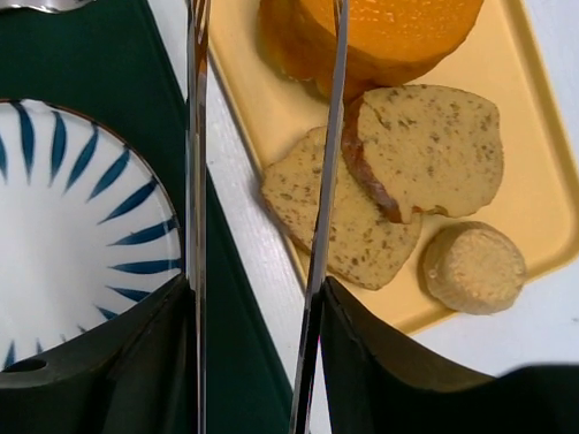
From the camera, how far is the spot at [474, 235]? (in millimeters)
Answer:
305mm.
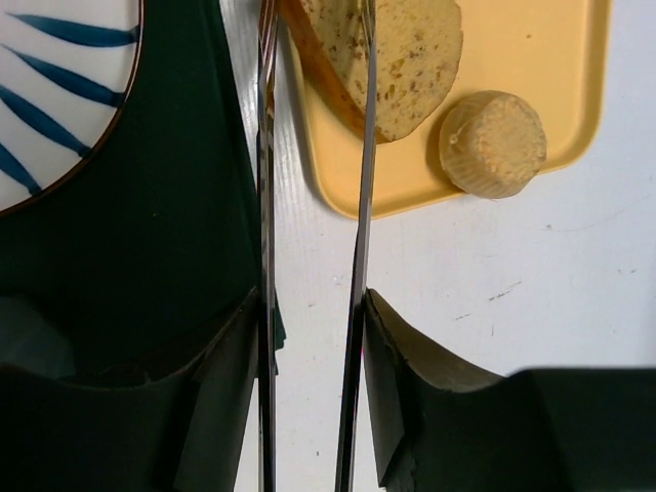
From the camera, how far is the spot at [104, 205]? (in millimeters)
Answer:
190mm.
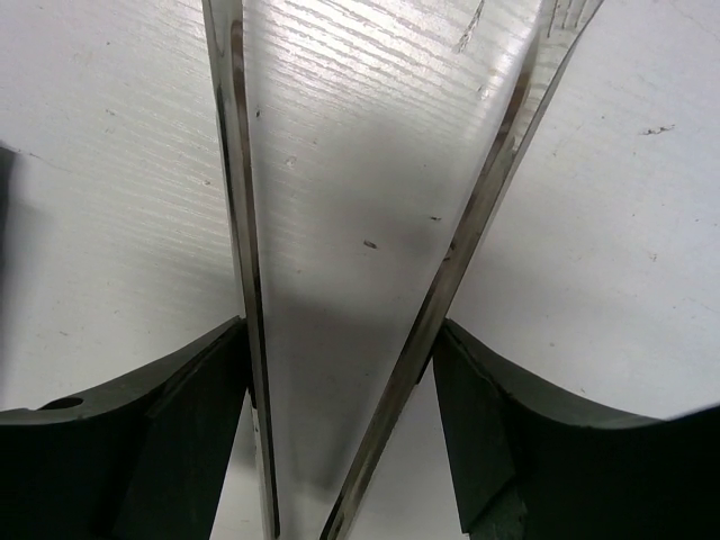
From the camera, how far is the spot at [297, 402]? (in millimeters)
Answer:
160mm.
